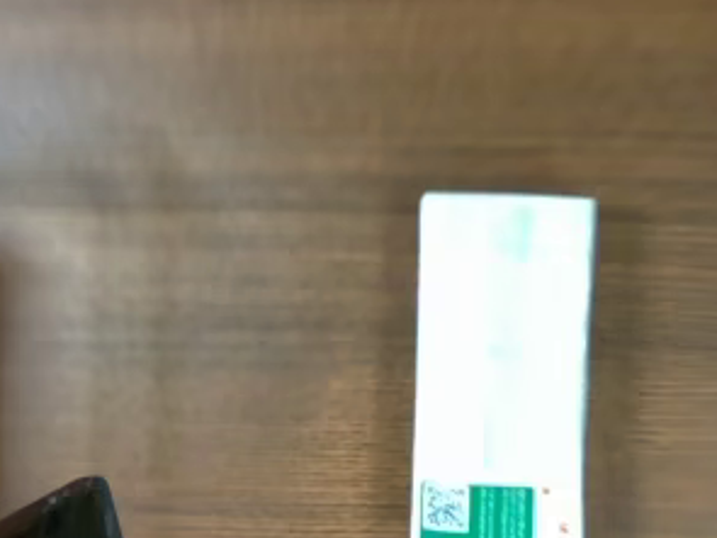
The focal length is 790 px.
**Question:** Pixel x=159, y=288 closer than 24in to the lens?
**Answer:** yes

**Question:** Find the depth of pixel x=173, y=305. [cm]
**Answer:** about 27.8cm

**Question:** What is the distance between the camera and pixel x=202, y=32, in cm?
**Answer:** about 27.4cm

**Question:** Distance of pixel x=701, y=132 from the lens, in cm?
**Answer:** about 23.8cm

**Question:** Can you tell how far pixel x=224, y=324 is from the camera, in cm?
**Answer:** about 27.4cm

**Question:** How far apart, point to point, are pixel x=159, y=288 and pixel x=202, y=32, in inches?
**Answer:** about 3.4in

